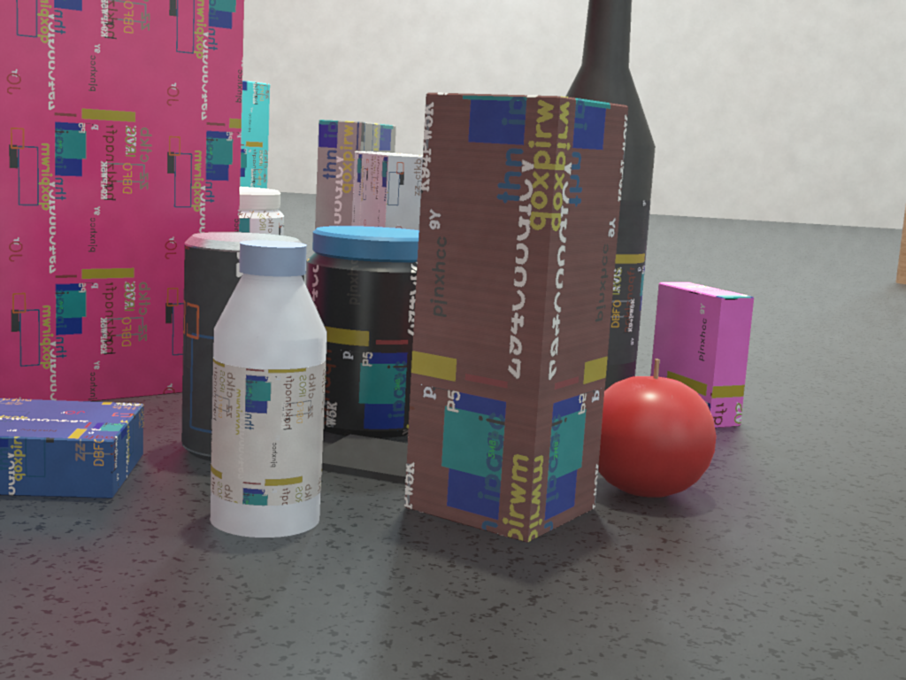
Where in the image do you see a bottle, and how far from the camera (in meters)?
(268, 397), 0.487 meters

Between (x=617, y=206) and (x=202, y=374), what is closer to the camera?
(x=617, y=206)

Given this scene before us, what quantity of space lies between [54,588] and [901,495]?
45.0 cm

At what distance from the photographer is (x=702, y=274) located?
5.737ft

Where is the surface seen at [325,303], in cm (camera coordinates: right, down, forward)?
(-7.7, -2.2, 66.5)

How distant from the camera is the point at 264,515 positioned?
49.7 cm

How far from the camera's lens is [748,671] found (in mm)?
395

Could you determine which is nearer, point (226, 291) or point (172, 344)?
point (226, 291)

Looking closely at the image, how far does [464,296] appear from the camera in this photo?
515mm

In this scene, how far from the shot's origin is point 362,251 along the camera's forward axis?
0.654 m

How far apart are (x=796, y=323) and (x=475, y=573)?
89.6cm

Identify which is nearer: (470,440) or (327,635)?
(327,635)

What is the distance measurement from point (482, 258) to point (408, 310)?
0.162m

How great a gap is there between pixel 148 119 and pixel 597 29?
11.78 inches

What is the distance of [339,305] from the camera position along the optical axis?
659mm

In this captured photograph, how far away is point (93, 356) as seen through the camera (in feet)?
2.362

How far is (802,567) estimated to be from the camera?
1.640 ft

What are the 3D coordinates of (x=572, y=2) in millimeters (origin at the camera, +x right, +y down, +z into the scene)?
(371, -1045, 3417)
